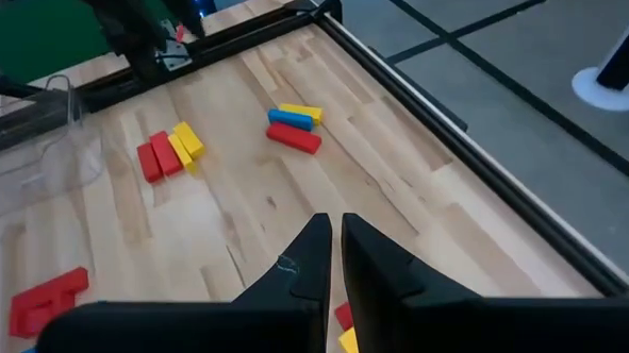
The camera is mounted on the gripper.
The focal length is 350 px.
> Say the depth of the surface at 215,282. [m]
Around 0.450 m.
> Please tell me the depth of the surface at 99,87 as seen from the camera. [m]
0.676 m or so.
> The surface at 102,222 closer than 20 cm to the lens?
no
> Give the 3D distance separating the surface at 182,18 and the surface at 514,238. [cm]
They're about 46.2 cm apart.
